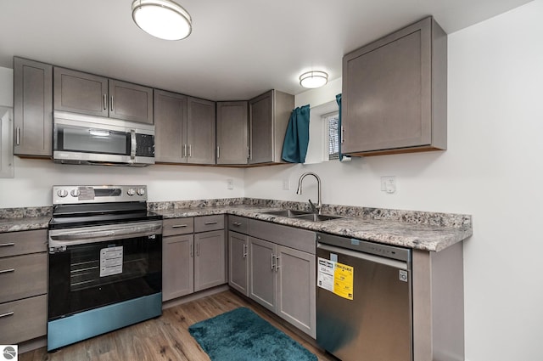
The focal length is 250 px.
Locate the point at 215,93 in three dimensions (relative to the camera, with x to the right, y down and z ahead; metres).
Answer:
(-0.64, -0.99, 2.87)

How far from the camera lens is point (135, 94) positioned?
2551 mm

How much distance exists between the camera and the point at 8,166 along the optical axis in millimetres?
2221

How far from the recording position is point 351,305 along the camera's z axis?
158 centimetres

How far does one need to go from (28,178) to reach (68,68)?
106 centimetres

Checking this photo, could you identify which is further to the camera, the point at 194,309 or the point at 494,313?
the point at 194,309

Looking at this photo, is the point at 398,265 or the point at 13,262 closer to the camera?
the point at 398,265

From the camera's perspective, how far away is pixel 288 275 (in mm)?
2062

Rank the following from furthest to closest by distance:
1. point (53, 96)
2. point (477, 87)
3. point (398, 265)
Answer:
point (53, 96) → point (477, 87) → point (398, 265)

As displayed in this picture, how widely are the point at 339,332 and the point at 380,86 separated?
1700 millimetres

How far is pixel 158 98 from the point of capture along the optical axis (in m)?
2.70

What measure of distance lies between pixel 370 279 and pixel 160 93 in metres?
2.64

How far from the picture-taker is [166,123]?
9.05 feet

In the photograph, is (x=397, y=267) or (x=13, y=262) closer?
(x=397, y=267)

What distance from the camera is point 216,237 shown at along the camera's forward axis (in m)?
2.78

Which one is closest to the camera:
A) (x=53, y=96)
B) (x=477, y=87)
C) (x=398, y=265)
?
(x=398, y=265)

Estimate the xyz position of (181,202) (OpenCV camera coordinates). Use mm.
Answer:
(-1106, 273, 3113)

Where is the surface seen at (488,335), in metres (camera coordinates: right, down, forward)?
(1.34, 0.95, 1.56)

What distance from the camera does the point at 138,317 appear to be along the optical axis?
221 centimetres

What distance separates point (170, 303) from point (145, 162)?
144cm

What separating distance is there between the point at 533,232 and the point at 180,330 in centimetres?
253

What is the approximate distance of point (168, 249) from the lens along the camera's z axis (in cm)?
246

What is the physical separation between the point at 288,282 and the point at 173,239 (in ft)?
3.97
